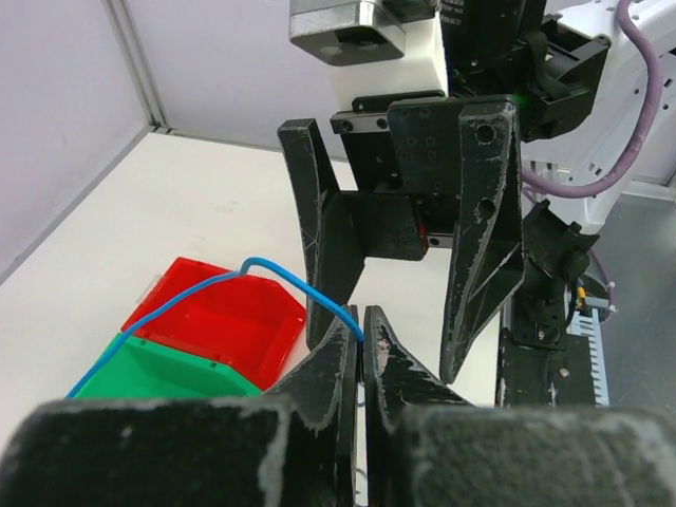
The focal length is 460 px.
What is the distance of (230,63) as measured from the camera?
85.3 centimetres

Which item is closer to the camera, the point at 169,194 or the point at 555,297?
the point at 555,297

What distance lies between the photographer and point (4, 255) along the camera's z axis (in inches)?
28.04

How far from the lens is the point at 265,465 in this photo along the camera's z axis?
0.102ft

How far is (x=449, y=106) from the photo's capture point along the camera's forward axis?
0.657 feet

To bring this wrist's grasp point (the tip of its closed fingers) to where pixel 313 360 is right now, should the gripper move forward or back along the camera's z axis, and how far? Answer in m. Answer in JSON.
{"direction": "back", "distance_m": 0.052}

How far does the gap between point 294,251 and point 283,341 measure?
0.603 ft

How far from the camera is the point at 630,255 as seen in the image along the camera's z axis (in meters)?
0.674

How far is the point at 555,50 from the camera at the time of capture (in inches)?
12.00

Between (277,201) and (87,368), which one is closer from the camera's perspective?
(87,368)

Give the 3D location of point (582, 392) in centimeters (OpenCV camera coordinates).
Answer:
(29.6, 16.8, 53.0)

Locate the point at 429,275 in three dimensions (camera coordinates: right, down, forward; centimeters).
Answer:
(13.5, 3.2, 66.4)

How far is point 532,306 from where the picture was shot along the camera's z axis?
1.967 feet

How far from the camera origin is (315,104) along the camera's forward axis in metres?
0.866

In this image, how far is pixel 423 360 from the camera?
57.4 cm

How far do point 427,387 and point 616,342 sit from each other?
2.020ft

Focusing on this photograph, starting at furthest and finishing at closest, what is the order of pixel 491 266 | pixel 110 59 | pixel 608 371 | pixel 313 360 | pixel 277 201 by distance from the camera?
pixel 110 59 > pixel 277 201 > pixel 608 371 > pixel 491 266 > pixel 313 360

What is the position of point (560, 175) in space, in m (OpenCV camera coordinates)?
(0.246, -0.086, 0.487)

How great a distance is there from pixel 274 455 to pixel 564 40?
360mm

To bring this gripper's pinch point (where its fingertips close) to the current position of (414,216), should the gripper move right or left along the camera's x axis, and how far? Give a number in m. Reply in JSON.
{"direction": "right", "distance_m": 0.035}

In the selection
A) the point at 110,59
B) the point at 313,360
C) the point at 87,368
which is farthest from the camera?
the point at 110,59

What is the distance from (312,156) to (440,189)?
0.068 meters

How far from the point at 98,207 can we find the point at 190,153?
0.190 m

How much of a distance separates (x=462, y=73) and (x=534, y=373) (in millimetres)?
423

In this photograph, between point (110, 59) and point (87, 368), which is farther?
point (110, 59)

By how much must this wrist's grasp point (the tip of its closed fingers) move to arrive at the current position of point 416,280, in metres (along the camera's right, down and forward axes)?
(0.108, 0.020, 0.510)

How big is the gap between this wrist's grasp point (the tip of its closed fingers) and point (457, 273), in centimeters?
7.1
